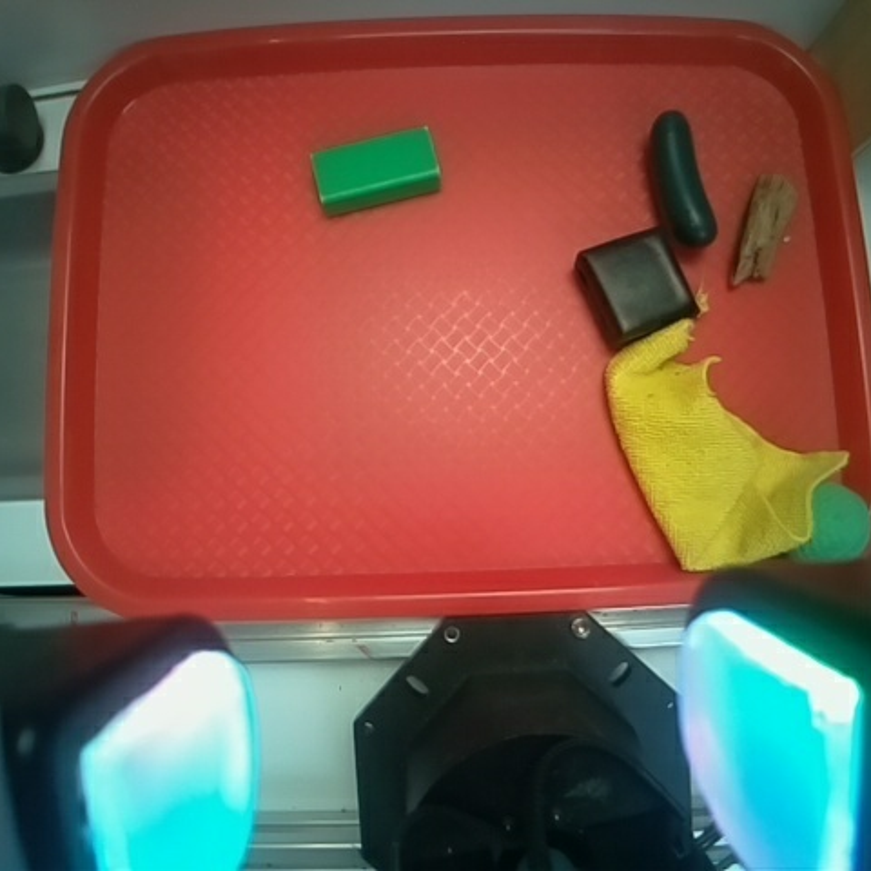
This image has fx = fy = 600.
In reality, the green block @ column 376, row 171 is 35 millimetres wide.
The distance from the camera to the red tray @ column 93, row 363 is 296 millimetres.
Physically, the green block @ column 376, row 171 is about 62 millimetres in length.
